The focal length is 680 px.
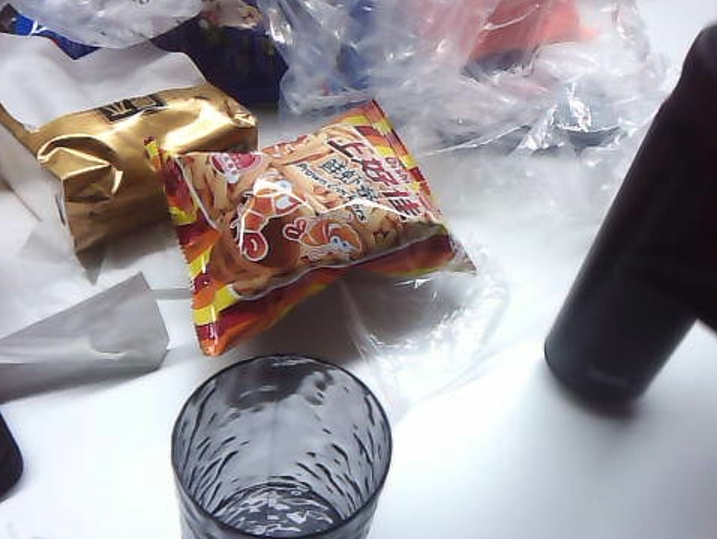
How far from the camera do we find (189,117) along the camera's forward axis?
438mm

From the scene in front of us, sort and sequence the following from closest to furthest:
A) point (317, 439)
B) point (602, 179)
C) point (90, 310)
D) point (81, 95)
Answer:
point (317, 439)
point (90, 310)
point (81, 95)
point (602, 179)

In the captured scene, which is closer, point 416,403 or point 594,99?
point 416,403

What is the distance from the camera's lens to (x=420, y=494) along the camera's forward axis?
332 millimetres

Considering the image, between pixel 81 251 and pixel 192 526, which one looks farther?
pixel 81 251

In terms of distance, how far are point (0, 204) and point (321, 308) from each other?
0.215m

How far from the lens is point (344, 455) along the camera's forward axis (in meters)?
0.286

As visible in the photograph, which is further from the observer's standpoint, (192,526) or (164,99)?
(164,99)

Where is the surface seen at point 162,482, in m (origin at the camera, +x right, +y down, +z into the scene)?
(-0.092, 0.101, 0.323)

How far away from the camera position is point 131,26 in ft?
1.540

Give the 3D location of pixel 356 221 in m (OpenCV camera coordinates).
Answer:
(-0.001, -0.027, 0.390)

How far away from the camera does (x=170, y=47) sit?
0.511m

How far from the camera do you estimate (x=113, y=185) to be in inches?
15.95

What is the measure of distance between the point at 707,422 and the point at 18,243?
422mm

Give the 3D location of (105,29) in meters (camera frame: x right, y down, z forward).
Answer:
(-0.162, -0.154, 0.458)

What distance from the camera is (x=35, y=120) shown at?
0.412m

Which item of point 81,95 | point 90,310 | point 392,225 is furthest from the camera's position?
point 81,95

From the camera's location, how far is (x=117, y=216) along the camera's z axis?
416 mm

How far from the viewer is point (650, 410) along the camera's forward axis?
38.9 centimetres

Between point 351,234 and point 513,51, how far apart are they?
240 mm

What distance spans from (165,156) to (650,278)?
0.268 meters

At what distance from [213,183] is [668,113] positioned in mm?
229

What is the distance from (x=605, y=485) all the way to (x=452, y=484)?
0.083 meters
